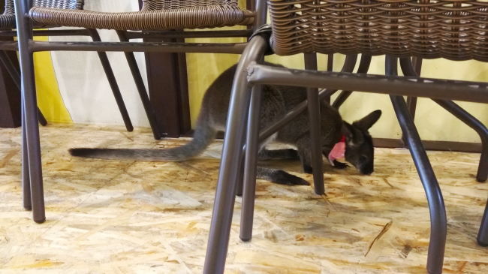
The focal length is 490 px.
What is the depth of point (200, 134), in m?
1.32
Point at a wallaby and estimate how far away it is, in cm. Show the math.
Position in the image: (268, 117)
Edge pixels: (70, 151), (367, 130)
Span in the image = √((367 − 70)² + (151 − 130)²) = 298 px
True span ≈ 77.5 cm
Distance from the camera = focal length × true span ÷ span in the image = 490 × 77.5 ÷ 298 = 127.4 cm
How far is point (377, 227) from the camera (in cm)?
98.2
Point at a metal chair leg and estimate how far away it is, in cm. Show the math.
Position in the image: (250, 166)
Edge pixels: (245, 241), (256, 85)
Span in the image = √((256 − 245)² + (241 − 85)²) = 156 px
True span ≈ 28.3 cm
Distance from the camera = focal length × true span ÷ span in the image = 490 × 28.3 ÷ 156 = 88.9 cm
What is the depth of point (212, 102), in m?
1.29
